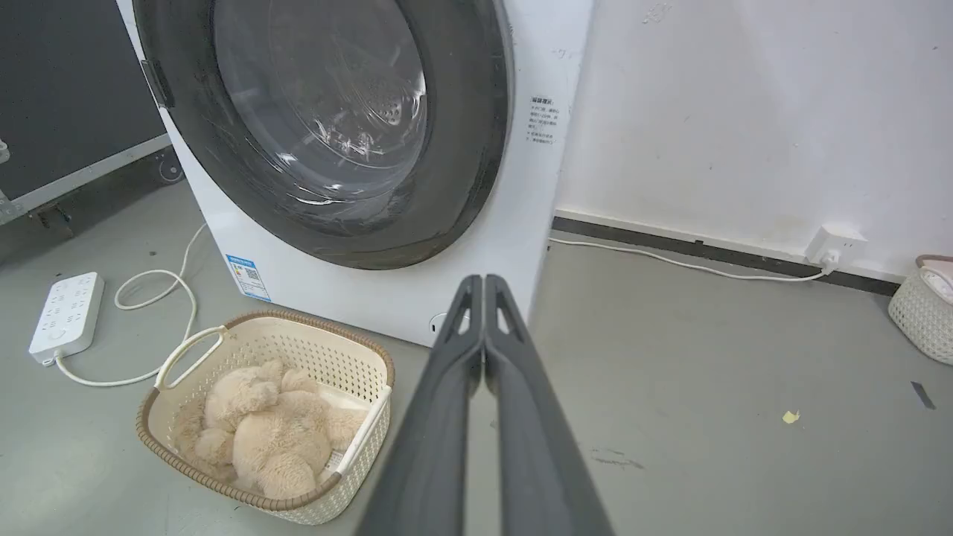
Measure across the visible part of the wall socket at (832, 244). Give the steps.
Real size ≈ 11.6 cm
Endpoints: (811, 242), (864, 248)
Size in the image = √((864 − 811)² + (248 − 242)²) = 53 px
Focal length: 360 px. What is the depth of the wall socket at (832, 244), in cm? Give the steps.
Distance = focal length × real size / size in the image = 360 × 11.6 / 53 = 78.8 cm
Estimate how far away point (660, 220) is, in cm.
95.8
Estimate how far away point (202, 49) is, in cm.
44.9
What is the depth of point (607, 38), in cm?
75.5
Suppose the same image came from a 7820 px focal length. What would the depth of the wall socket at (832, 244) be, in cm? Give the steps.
Distance = focal length × real size / size in the image = 7820 × 11.6 / 53 = 1711.5 cm
